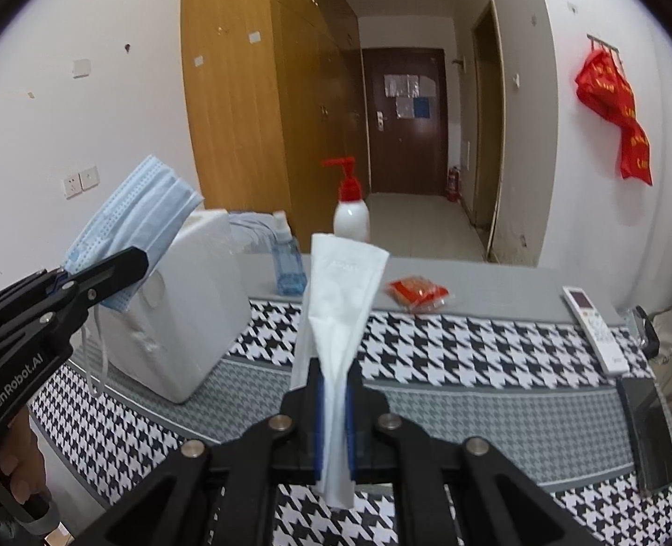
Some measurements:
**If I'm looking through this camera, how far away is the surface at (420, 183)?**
356.5 cm

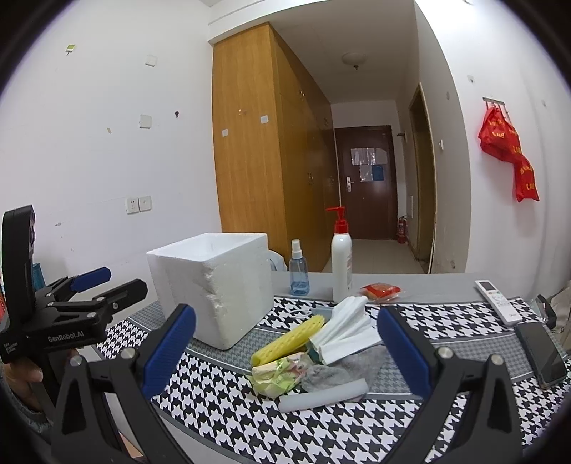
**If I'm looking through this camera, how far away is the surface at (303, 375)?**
24.9 cm

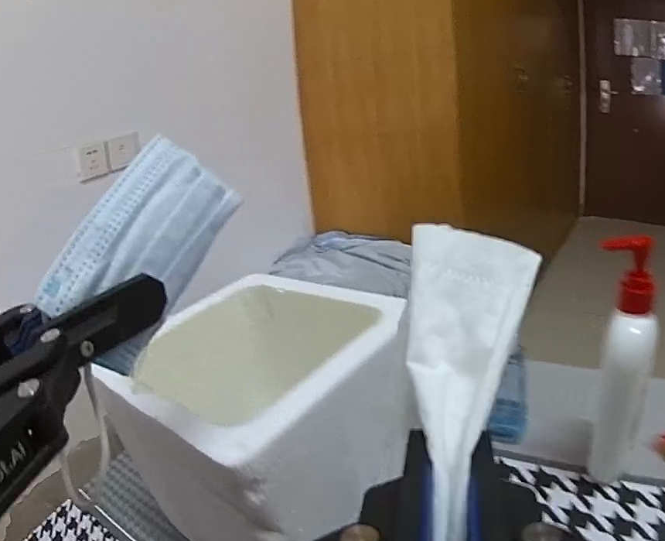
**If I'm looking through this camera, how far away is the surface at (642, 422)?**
35.6 cm

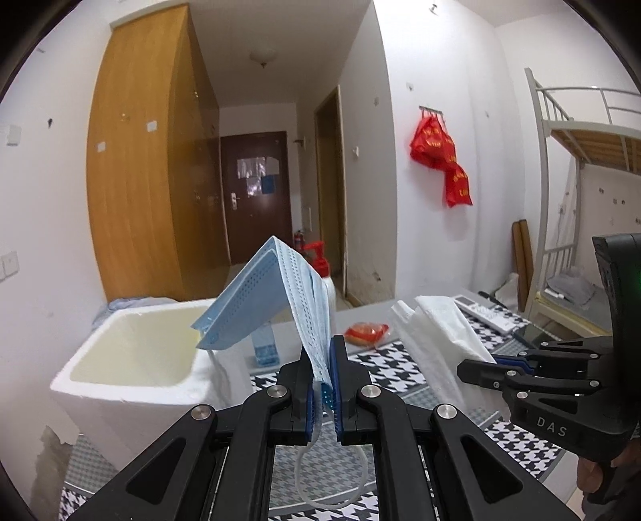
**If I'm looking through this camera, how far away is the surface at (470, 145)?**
135.2 cm

